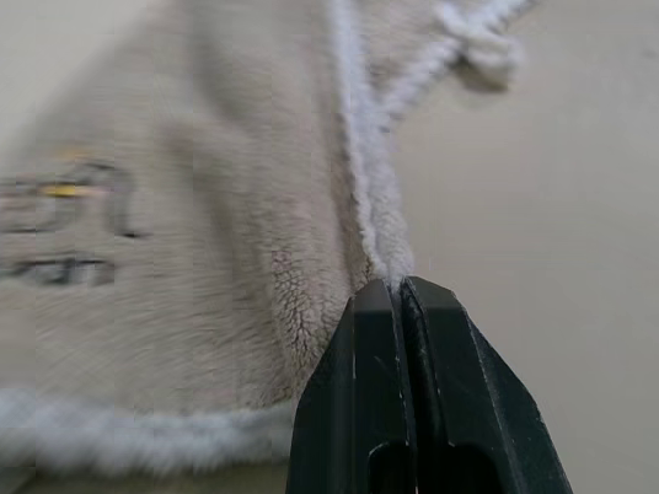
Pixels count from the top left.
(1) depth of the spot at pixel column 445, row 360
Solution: Roughly 7 centimetres.
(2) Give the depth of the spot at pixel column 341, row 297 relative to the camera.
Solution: The camera is 10 centimetres from the spot at pixel column 341, row 297.
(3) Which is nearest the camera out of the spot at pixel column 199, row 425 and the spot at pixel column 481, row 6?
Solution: Looks like the spot at pixel column 199, row 425.
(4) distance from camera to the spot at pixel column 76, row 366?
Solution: It's roughly 10 centimetres from the lens.
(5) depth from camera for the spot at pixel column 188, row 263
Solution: 11 centimetres, roughly.
